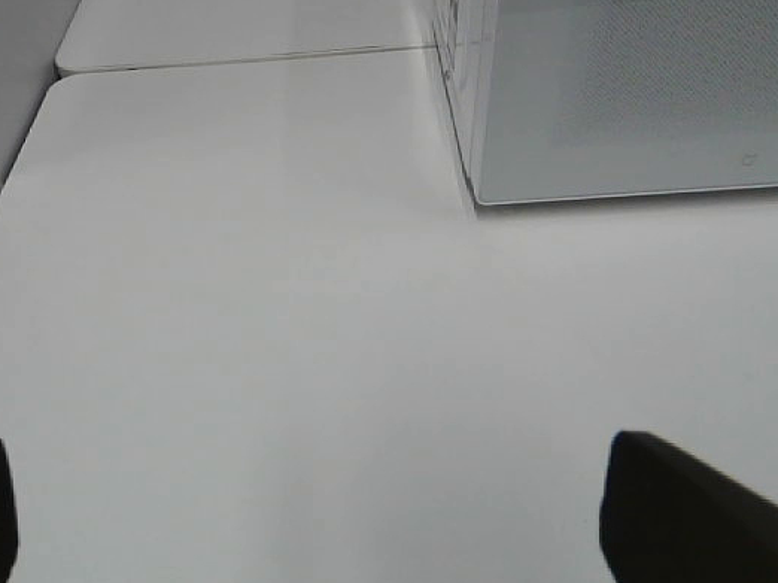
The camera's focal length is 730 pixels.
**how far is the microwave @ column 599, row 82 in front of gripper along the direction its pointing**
Approx. 36.3 centimetres

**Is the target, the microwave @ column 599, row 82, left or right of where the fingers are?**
Right

